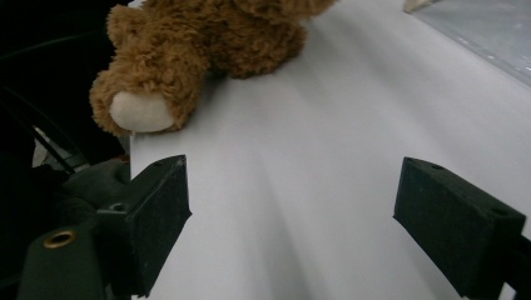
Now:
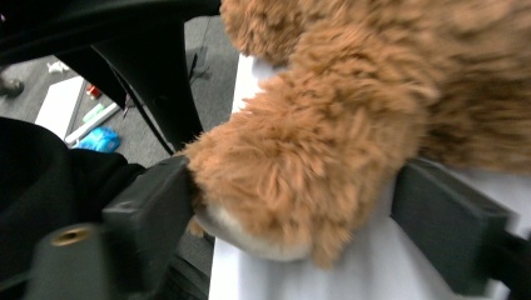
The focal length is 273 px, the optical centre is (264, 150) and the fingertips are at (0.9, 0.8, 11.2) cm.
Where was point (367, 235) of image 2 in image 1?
[199, 114]
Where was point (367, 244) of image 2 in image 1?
[200, 119]
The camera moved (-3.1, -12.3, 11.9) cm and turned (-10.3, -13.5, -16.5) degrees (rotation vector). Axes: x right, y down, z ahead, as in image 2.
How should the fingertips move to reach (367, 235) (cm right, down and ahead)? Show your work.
Same point in image 1: (199, 114)
Lens distortion: small
Without the rotation = (199, 114) rotated by (10.3, 13.5, 16.5) degrees = (283, 56)
Shift in y = 56 − 235 = -179 px
Pixels from centre = 56 − 150 = -94 px
Depth = (focal length × move down − pixels from centre × move ahead) ÷ shift = (273 × (-12.3) − (-94) × 11.9) ÷ (-179) = (-3357.9 − (-1118.6)) ÷ (-179) = -2239.3 ÷ (-179) = 12.5 cm
Right of the camera = (x − centre x) × depth ÷ focal length = (367 − 264) × 12.5 ÷ 273 = 4.7 cm
Down from the camera = (y − centre y) × depth ÷ focal length = (235 − 150) × 12.5 ÷ 273 = 3.9 cm
From the fingertips = (right, down, depth) − fingertips = (4.7, 3.9, 12.5) − (0.9, 0.8, 11.2) = (3.8, 3.1, 1.3) cm
Between the fingers? no
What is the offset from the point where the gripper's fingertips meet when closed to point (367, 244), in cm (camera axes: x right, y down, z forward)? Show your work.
Same point in image 1: (200, 119)
Lens distortion: small
Without the rotation = (200, 119) rotated by (10.3, 13.5, 16.5) degrees = (282, 61)
Shift in y = 61 − 244 = -183 px
Pixels from centre = 61 − 150 = -89 px
Depth = (focal length × move down − pixels from centre × move ahead) ÷ shift = (273 × (-12.3) − (-89) × 11.9) ÷ (-183) = (-3357.9 − (-1059.1)) ÷ (-183) = -2298.8 ÷ (-183) = 12.6 cm
Right of the camera = (x − centre x) × depth ÷ focal length = (367 − 264) × 12.6 ÷ 273 = 4.8 cm
Down from the camera = (y − centre y) × depth ÷ focal length = (244 − 150) × 12.6 ÷ 273 = 4.3 cm
From the fingertips = (right, down, depth) − fingertips = (4.8, 4.3, 12.6) − (0.9, 0.8, 11.2) = (3.9, 3.5, 1.4) cm
Between the fingers? no
